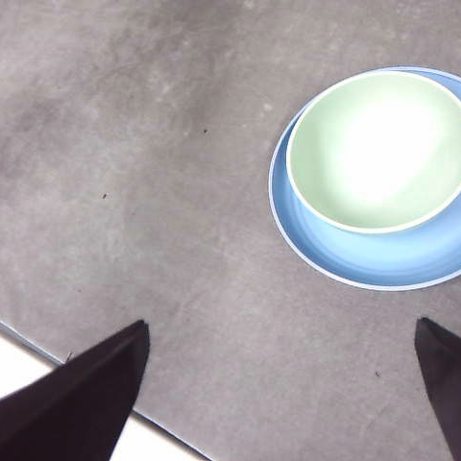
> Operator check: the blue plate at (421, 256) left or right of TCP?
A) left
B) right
B
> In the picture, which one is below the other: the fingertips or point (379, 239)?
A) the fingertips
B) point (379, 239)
A
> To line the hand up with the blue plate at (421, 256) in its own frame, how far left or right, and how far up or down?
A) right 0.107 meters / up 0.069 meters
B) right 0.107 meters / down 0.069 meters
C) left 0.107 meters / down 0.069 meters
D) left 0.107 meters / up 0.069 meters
B
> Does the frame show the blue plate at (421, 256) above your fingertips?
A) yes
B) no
A
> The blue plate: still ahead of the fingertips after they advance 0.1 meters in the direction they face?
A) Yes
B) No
A
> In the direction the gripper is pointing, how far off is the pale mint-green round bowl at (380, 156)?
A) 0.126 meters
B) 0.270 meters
B
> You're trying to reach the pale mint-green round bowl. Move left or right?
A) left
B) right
B
